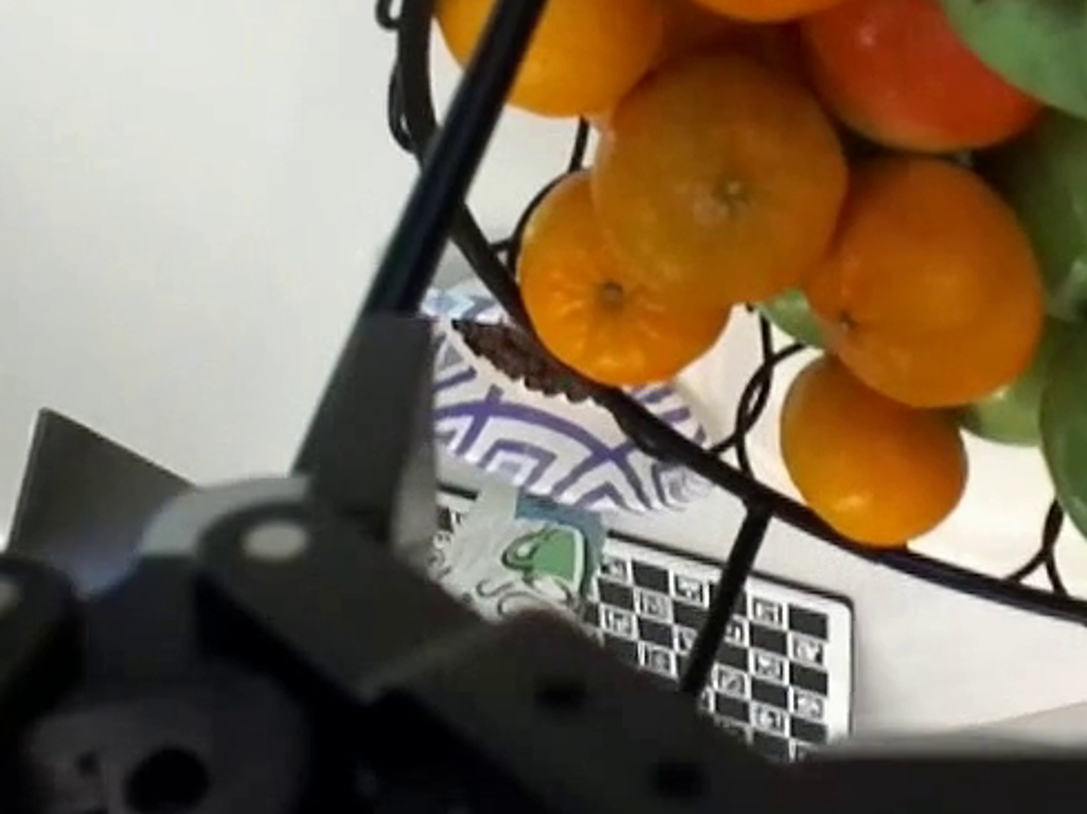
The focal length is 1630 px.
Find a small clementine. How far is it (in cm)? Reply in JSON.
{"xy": [872, 454], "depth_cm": 41.4}
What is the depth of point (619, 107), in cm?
35.7
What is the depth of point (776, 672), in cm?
81.1
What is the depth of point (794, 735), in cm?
83.5
